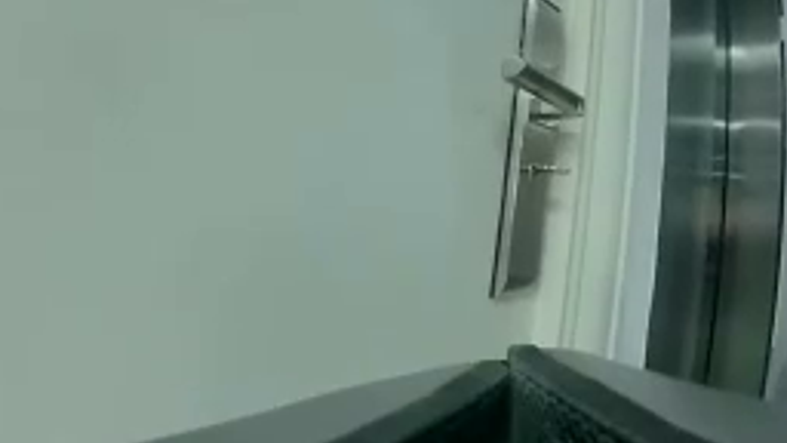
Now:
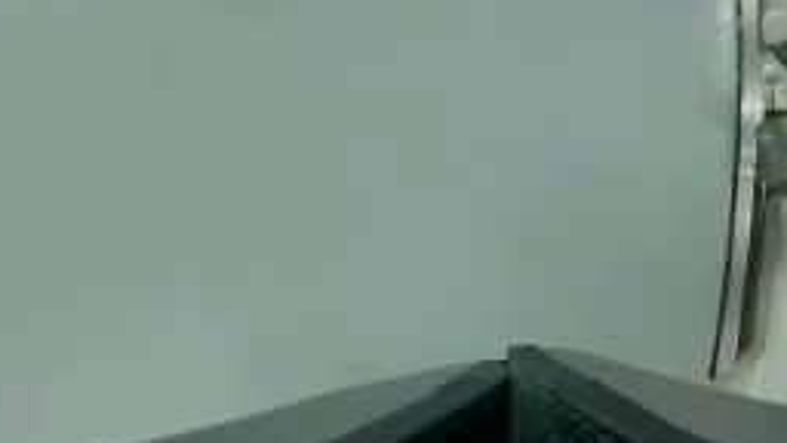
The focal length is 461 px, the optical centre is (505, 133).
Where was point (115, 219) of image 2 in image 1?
[128, 185]
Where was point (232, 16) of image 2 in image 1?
[178, 85]
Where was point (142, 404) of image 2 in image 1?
[139, 276]
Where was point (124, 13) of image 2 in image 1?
[127, 87]
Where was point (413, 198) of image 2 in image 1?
[272, 172]
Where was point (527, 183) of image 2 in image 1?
[339, 163]
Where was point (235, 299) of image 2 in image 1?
[184, 223]
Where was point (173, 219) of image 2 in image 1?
[155, 184]
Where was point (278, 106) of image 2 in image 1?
[203, 128]
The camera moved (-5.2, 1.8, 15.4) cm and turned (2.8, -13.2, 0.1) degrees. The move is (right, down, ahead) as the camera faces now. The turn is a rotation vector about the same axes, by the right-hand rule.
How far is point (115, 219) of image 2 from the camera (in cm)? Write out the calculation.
Same point in image 1: (128, 185)
Lens distortion: too large to triangulate
Depth by eye ≈ 9.8 cm
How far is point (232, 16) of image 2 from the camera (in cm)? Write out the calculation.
Same point in image 1: (178, 85)
Lens distortion: too large to triangulate
Depth by eye ≈ 11.9 cm
